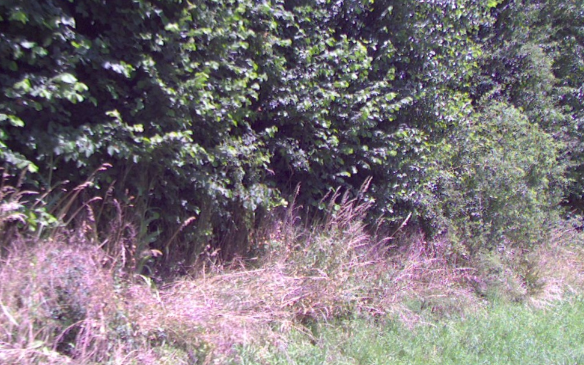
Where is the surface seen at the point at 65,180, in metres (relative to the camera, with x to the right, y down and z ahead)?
(-2.21, -0.03, 5.58)

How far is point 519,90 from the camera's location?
13999mm

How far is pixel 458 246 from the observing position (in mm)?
9800

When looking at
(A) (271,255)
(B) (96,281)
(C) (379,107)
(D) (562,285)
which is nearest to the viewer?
(B) (96,281)

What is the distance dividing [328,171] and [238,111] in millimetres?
1759

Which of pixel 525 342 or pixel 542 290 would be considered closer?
pixel 525 342

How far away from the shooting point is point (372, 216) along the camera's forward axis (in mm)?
8576

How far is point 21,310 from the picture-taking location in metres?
4.05

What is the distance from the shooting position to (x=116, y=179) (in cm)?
562

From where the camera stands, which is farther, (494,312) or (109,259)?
(494,312)

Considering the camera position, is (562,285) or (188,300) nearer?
(188,300)

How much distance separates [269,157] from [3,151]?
2.99 meters

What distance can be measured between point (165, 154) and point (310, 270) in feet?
6.96

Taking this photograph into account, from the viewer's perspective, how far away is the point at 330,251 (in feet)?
21.8

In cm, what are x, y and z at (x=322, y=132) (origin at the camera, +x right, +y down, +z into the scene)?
(34, -56, 721)

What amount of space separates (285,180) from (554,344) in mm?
3897

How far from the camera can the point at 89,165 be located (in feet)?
16.8

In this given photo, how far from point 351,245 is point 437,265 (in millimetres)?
2632

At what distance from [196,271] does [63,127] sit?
2.31 m

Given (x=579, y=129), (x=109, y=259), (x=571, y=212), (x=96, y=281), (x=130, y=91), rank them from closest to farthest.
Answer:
(x=96, y=281) → (x=109, y=259) → (x=130, y=91) → (x=579, y=129) → (x=571, y=212)

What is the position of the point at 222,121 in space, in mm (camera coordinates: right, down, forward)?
(-851, -708, 7229)

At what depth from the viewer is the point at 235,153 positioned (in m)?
6.22

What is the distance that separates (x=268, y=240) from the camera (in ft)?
23.2
